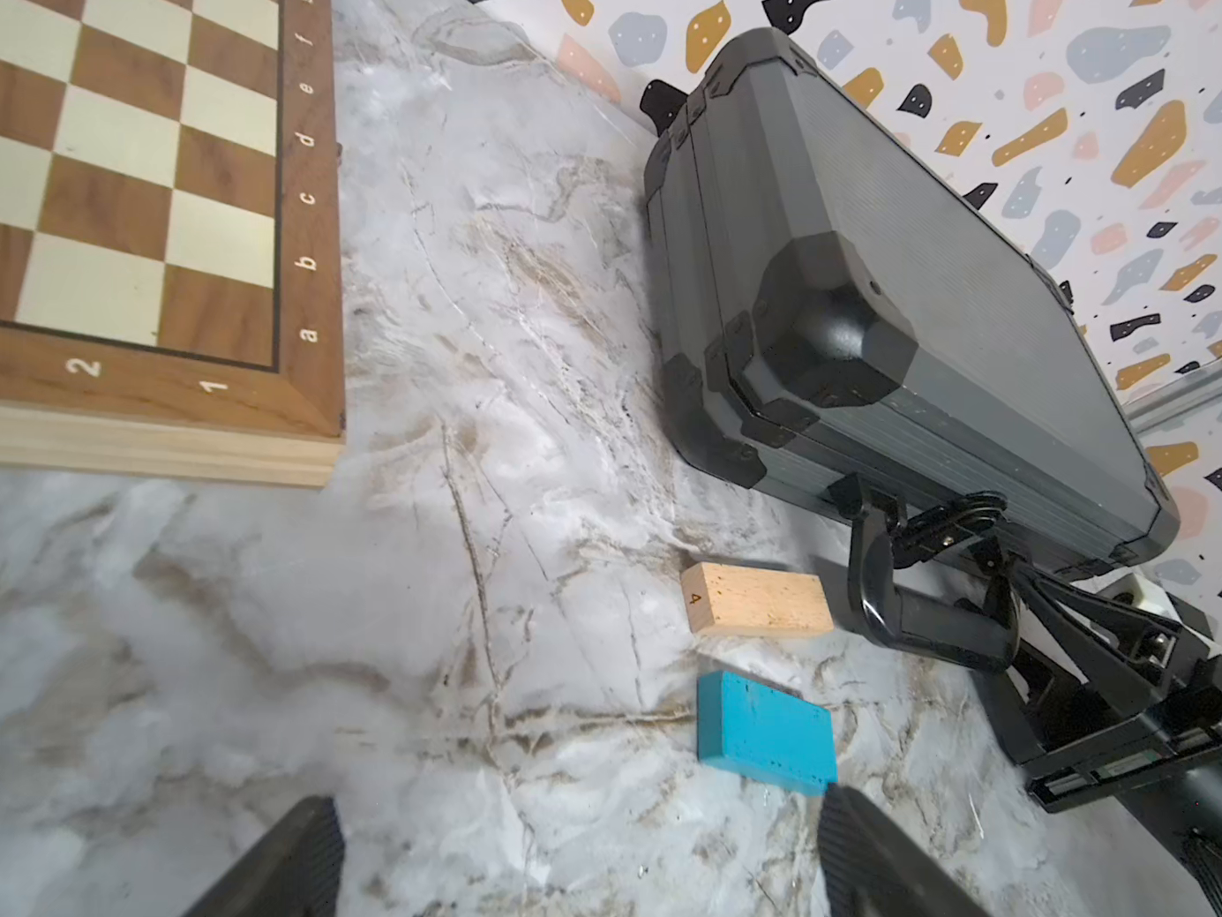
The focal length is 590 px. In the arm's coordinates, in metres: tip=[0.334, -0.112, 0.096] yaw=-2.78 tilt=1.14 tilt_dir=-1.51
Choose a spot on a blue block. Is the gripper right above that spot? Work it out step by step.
Blue block: pixel (764, 734)
Spot straight below the gripper: (408, 856)
Offset right in the picture ≈ 0.124 m
Offset up in the picture ≈ 0.039 m
Picture right, in the arm's axes = (cos(yaw), sin(yaw)) = (cos(-2.78), sin(-2.78)) = (-0.935, -0.354)
Picture up, in the arm's axes = (-sin(yaw), cos(yaw)) = (0.354, -0.935)
Move = offset right × picture right + offset up × picture up = 0.124 × (-0.935, -0.354) + 0.039 × (0.354, -0.935) = (-0.102, -0.080) m
Target = tip + move = (0.334, -0.112) + (-0.102, -0.080) = (0.232, -0.192) m
Length of the move = √((-0.102)² + (-0.080)²) = 0.130 m
Lined up (within 0.02 m)? 0.130 ≥ 0.02, so no
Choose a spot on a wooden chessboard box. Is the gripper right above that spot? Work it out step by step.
Wooden chessboard box: pixel (41, 146)
Spot straight below the gripper: (408, 856)
Offset right in the picture ≈ -0.130 m
Offset up in the picture ≈ 0.142 m
Picture right, in the arm's axes = (cos(yaw), sin(yaw)) = (cos(-2.78), sin(-2.78)) = (-0.935, -0.354)
Picture up, in the arm's axes = (-sin(yaw), cos(yaw)) = (0.354, -0.935)
Move = offset right × picture right + offset up × picture up = -0.130 × (-0.935, -0.354) + 0.142 × (0.354, -0.935) = (0.172, -0.087) m
Target = tip + move = (0.334, -0.112) + (0.172, -0.087) = (0.506, -0.199) m
Length of the move = √(0.172² + (-0.087)²) = 0.193 m
Lined up (within 0.02 m)? 0.193 ≥ 0.02, so no
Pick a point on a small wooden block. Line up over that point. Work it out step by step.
Small wooden block: pixel (741, 602)
Spot straight below the gripper: (408, 856)
Offset right in the picture ≈ 0.119 m
Offset up in the picture ≈ 0.086 m
Picture right, in the arm's axes = (cos(yaw), sin(yaw)) = (cos(-2.78), sin(-2.78)) = (-0.935, -0.354)
Picture up, in the arm's axes = (-sin(yaw), cos(yaw)) = (0.354, -0.935)
Move = offset right × picture right + offset up × picture up = 0.119 × (-0.935, -0.354) + 0.086 × (0.354, -0.935) = (-0.081, -0.123) m
Target = tip + move = (0.334, -0.112) + (-0.081, -0.123) = (0.253, -0.235) m
Length of the move = √((-0.081)² + (-0.123)²) = 0.147 m
Lined up before the move (within 0.02 m)? 0.147 ≥ 0.02, so no
